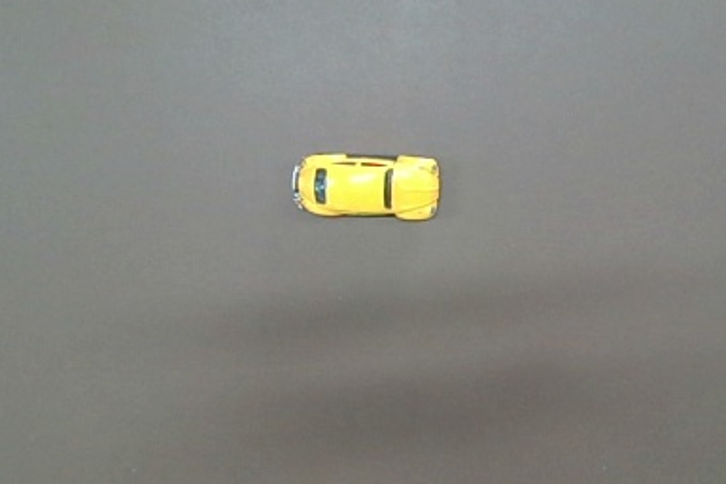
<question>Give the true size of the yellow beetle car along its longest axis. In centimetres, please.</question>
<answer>Estimated 11.0 centimeters.</answer>
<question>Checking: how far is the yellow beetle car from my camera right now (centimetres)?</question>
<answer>Approximately 54.0 centimeters.</answer>
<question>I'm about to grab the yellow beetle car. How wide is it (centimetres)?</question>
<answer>I'd say 4.3 centimeters.</answer>
